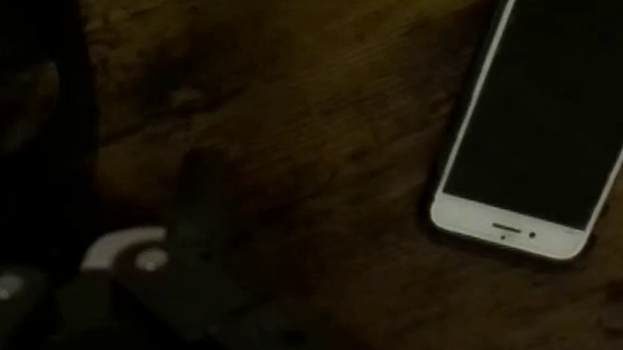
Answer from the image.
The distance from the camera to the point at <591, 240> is 334 mm.
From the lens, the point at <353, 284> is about 351 mm away.
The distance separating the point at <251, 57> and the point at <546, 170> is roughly 122 mm.
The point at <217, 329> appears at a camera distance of 94 mm.
